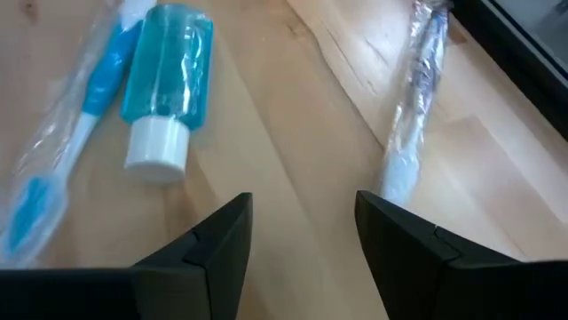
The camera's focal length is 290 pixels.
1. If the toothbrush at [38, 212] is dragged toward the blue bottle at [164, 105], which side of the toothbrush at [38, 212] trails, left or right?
Left.
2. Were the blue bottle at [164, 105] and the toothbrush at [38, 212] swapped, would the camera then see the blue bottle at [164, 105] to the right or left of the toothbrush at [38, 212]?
Left.
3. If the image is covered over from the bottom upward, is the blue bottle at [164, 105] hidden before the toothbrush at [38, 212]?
No.
